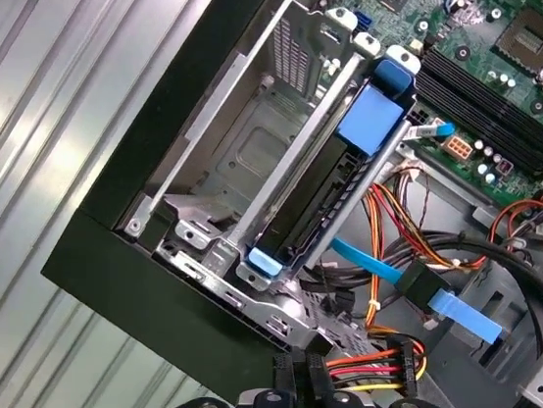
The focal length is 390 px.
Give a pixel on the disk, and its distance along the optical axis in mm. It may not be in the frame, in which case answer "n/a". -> (309, 211), 187 mm
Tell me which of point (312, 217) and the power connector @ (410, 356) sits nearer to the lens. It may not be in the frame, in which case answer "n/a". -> the power connector @ (410, 356)
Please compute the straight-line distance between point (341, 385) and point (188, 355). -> 68 mm
